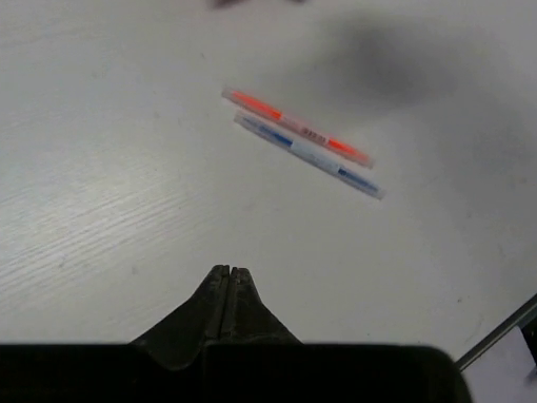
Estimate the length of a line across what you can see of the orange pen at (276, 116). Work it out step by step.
Real size ≈ 15.1 cm
Opposite edges: (223, 90), (371, 163)
Apparent size = √((371 - 223)² + (163 - 90)²) = 165 px
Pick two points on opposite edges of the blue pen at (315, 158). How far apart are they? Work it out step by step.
Real size ≈ 15.1 cm
Opposite edges: (236, 115), (382, 194)
Apparent size = √((382 - 236)² + (194 - 115)²) = 166 px
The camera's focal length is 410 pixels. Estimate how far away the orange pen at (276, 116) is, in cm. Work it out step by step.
Distance = focal length · real size / apparent size = 410 · 15.1 / 165 = 37.5 cm
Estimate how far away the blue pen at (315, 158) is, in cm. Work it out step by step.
Distance = focal length · real size / apparent size = 410 · 15.1 / 166 = 37.3 cm
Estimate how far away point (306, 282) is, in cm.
34.0
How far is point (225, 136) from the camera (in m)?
0.340
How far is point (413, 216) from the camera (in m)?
0.391
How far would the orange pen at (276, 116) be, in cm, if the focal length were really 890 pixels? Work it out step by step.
Distance = focal length · real size / apparent size = 890 · 15.1 / 165 = 81.4 cm
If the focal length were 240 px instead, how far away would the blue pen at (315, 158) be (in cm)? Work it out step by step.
Distance = focal length · real size / apparent size = 240 · 15.1 / 166 = 21.8 cm
